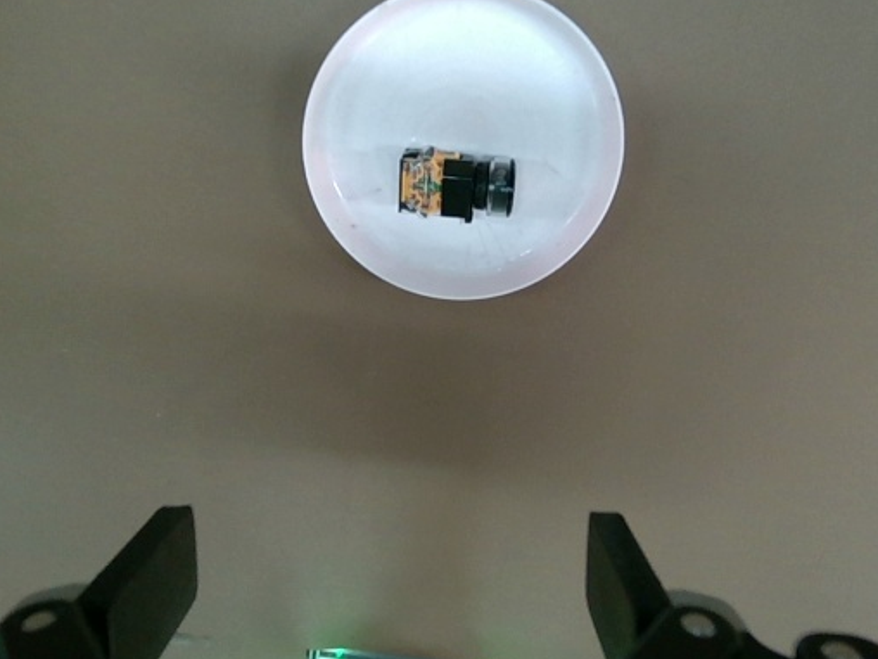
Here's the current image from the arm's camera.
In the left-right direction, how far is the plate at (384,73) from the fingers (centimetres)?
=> That's 1.9 cm to the left.
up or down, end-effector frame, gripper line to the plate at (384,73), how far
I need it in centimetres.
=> 15.4 cm up relative to the gripper axis.
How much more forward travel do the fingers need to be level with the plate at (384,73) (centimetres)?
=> About 23.7 cm along the axis.
